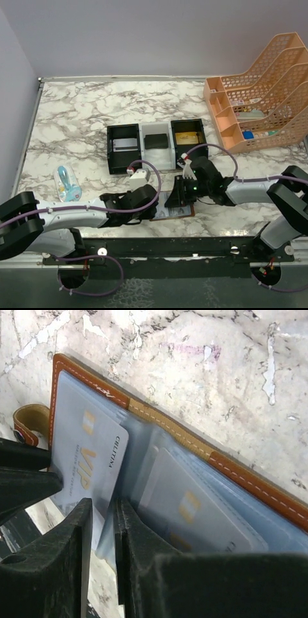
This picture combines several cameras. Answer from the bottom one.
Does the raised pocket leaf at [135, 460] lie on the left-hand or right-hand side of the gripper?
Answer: Right.
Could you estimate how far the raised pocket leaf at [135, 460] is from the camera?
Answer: 130 millimeters.
